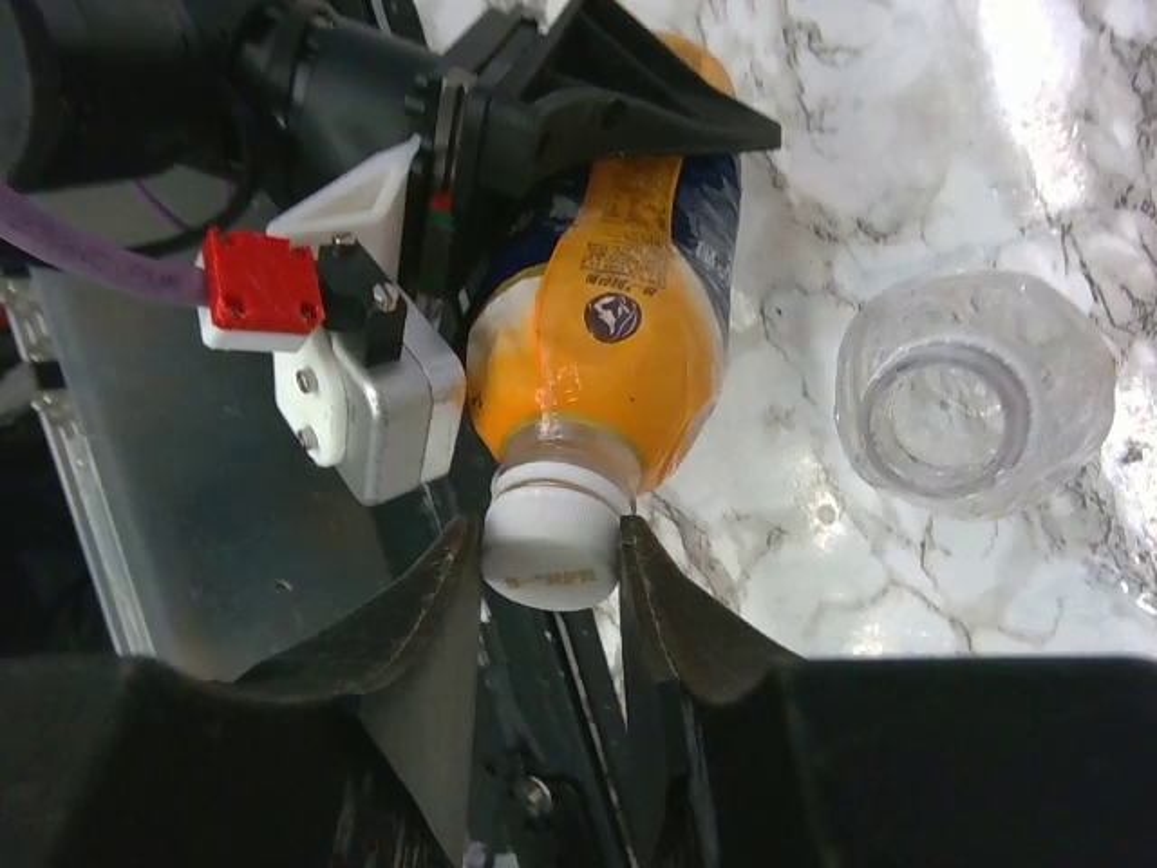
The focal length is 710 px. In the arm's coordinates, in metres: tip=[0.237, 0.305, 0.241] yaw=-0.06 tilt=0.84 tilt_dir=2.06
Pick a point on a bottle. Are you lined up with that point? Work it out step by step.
Bottle: at (597, 348)
Spot straight below the gripper: (554, 531)
Error right in the picture ~ -0.001 m
Error up in the picture ~ 0.037 m
Picture right, in the arm's axes = (cos(yaw), sin(yaw)) = (cos(-0.06), sin(-0.06)) = (0.998, -0.060)
Picture up, in the arm's axes = (-sin(yaw), cos(yaw)) = (0.060, 0.998)
Move = error right * picture right + error up * picture up = -0.001 * (0.998, -0.060) + 0.037 * (0.060, 0.998) = (0.001, 0.037) m
Target = tip + move = (0.237, 0.305) + (0.001, 0.037) = (0.238, 0.342) m
Length of the move = sqrt(0.001**2 + 0.037**2) = 0.037 m
Lined up (within 0.02 m)? 0.037 >= 0.02, so no
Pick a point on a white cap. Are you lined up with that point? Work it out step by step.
White cap: at (552, 516)
Spot straight below the gripper: (554, 531)
Error right in the picture ~ 0.008 m
Error up in the picture ~ 0.007 m
Picture right, in the arm's axes = (cos(yaw), sin(yaw)) = (cos(-0.06), sin(-0.06)) = (0.998, -0.060)
Picture up, in the arm's axes = (-sin(yaw), cos(yaw)) = (0.060, 0.998)
Move = error right * picture right + error up * picture up = 0.008 * (0.998, -0.060) + 0.007 * (0.060, 0.998) = (0.008, 0.007) m
Target = tip + move = (0.237, 0.305) + (0.008, 0.007) = (0.245, 0.312) m
Length of the move = sqrt(0.008**2 + 0.007**2) = 0.011 m
Lined up (within 0.02 m)? 0.011 < 0.02, so yes
